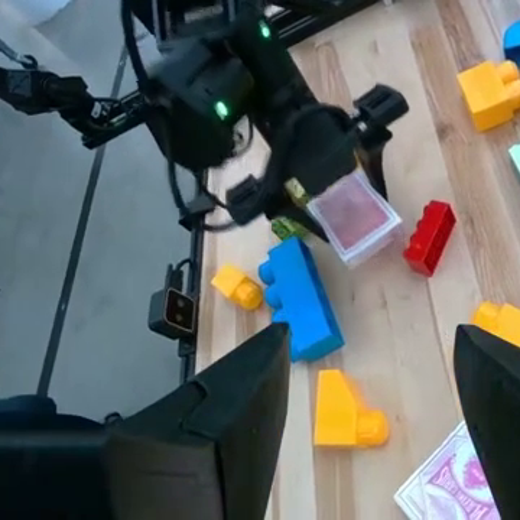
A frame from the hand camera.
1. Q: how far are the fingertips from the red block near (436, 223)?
34.1 centimeters
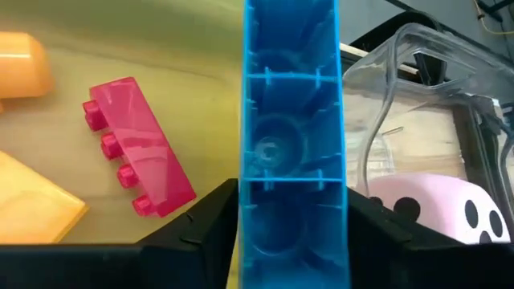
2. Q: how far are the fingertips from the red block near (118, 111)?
7.8 centimeters
